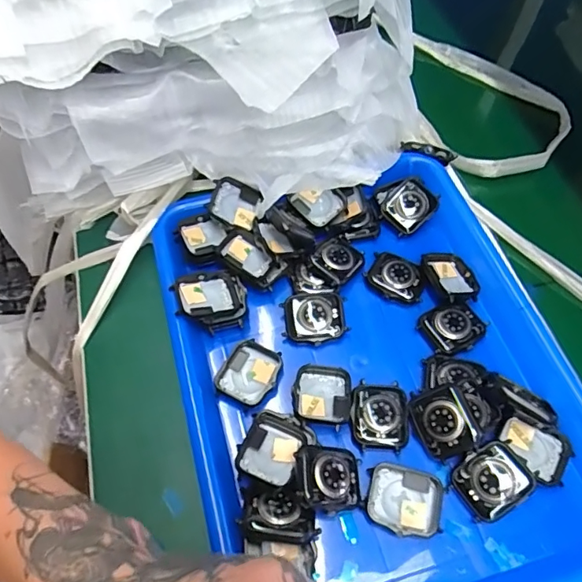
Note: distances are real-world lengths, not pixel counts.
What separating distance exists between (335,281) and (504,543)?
0.20 m

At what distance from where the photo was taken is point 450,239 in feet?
1.38

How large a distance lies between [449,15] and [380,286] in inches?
30.60

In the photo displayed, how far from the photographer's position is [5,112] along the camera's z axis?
1.078ft

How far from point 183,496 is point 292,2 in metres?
0.32

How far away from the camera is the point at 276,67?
1.114 ft

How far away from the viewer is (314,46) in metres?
0.33

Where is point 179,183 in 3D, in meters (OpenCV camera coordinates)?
(-0.092, -0.089, 0.416)

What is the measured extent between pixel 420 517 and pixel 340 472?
56 millimetres

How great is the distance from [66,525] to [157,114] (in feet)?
0.89

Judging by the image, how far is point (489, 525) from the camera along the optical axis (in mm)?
306

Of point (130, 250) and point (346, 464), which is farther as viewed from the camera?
point (130, 250)

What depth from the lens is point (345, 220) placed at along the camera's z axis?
15.83 inches

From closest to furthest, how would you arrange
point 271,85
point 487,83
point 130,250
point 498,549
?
point 498,549, point 271,85, point 130,250, point 487,83

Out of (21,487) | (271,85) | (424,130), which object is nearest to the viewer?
(21,487)

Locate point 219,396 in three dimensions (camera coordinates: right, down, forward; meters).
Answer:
(-0.050, 0.073, 0.344)

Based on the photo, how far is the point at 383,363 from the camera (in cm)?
35.8

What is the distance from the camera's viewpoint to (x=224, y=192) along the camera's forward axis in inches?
15.74

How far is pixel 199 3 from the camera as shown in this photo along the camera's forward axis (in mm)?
317

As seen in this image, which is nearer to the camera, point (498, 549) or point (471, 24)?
point (498, 549)

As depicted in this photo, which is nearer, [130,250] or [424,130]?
[130,250]

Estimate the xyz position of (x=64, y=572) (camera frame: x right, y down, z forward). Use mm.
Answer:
(-91, 113, 198)

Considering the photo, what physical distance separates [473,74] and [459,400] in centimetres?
37.5
